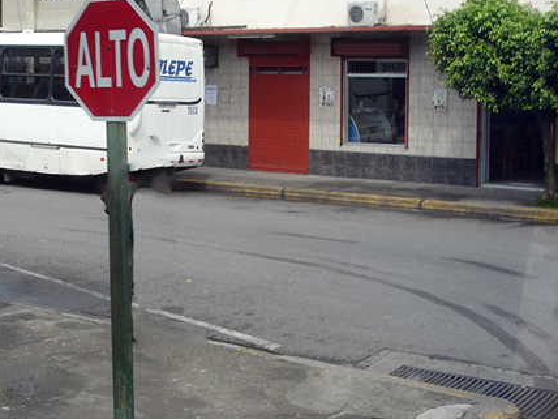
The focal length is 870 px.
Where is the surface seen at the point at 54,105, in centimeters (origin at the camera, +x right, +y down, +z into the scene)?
(-426, -198, 1645)

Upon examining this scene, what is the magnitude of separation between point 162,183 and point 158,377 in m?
11.2

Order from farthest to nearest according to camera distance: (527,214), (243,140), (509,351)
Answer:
(243,140), (527,214), (509,351)

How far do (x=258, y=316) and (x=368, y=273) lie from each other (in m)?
2.03

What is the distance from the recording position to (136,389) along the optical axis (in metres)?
6.32

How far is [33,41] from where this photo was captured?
16.7 meters

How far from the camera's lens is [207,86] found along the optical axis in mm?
20637

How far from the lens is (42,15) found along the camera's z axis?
23619 mm

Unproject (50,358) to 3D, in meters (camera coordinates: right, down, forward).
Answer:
(-1.82, 1.18, 6.92)

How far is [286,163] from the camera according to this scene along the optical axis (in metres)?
19.7

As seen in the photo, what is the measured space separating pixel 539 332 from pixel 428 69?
10371mm

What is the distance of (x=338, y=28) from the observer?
687 inches

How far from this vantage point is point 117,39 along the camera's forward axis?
3933 millimetres

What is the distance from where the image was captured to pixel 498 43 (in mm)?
14005

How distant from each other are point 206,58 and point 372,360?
14113 mm

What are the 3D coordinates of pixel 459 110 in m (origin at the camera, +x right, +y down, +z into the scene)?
(3.59, -1.97, 17.23)

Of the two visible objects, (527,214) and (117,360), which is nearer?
(117,360)

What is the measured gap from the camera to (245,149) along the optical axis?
20257 millimetres

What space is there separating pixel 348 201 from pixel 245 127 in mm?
4895

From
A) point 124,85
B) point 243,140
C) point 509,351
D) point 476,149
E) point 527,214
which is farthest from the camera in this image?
point 243,140

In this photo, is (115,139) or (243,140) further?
(243,140)

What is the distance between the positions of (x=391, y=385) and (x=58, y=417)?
239 cm

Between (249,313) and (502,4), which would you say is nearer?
(249,313)
